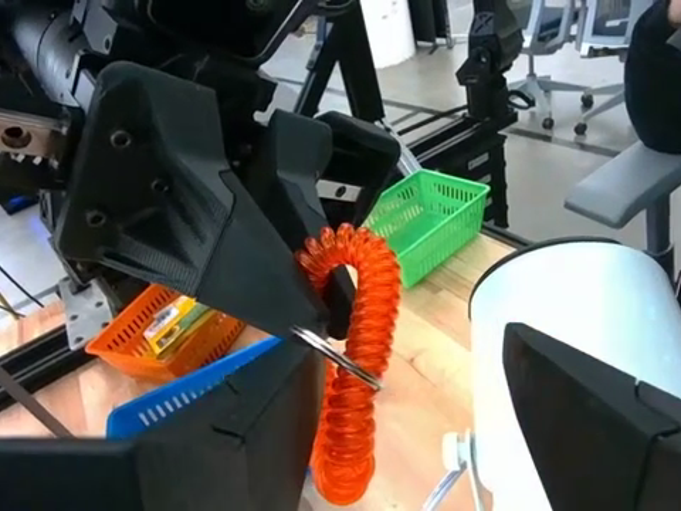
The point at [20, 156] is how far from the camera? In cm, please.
13.0 centimetres
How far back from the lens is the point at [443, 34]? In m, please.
3.964 metres
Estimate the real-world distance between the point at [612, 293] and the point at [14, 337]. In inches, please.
26.9 inches
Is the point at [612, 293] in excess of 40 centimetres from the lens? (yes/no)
no
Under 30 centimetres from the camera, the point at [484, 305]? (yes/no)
yes
